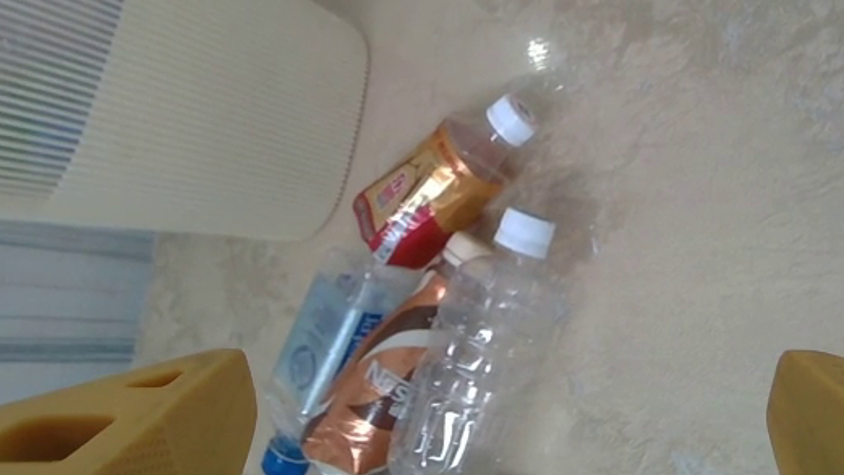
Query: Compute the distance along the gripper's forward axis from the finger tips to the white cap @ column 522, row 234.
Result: The white cap @ column 522, row 234: 22.4 cm.
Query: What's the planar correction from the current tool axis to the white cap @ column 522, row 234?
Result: Move 0.5 cm right and 12.6 cm down.
